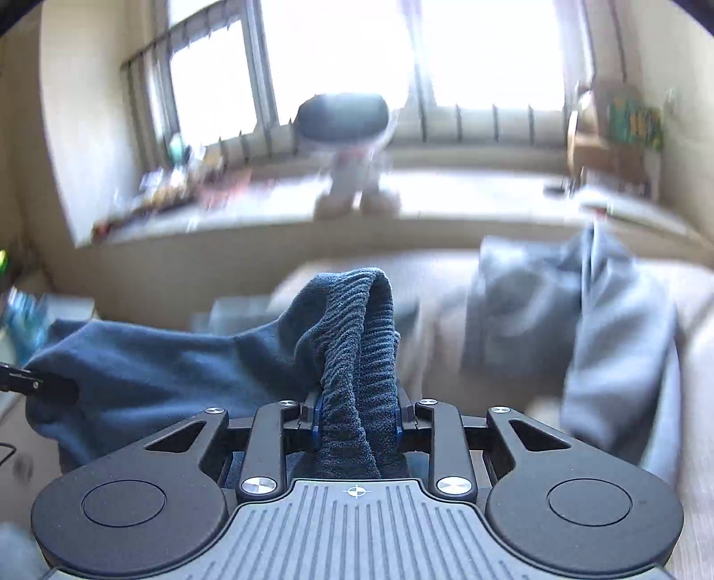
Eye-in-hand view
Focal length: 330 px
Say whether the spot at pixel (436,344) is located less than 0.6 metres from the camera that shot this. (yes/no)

Yes.

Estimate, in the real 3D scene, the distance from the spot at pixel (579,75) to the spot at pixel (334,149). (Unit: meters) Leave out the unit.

0.932

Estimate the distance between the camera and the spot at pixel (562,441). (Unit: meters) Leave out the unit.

0.067

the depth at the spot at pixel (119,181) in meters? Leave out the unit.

1.292

